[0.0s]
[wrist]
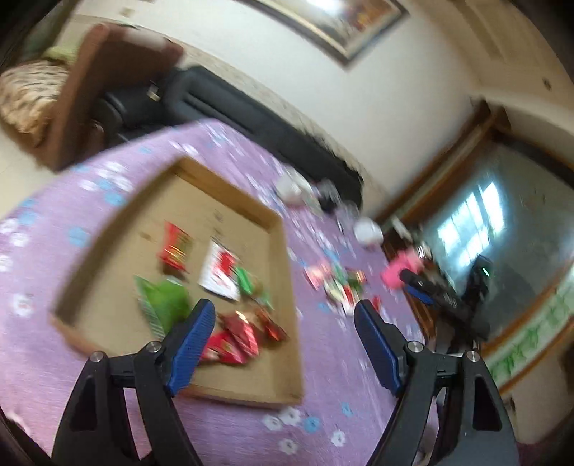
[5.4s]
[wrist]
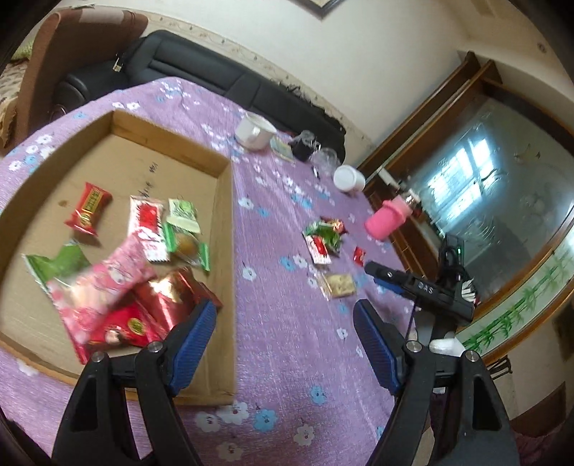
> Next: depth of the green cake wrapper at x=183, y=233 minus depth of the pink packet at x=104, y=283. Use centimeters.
8.5
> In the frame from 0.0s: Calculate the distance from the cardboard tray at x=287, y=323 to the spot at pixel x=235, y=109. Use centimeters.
152.6
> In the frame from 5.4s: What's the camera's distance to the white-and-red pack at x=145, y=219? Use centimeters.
17.3
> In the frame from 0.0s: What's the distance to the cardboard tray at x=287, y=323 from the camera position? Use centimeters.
23.3
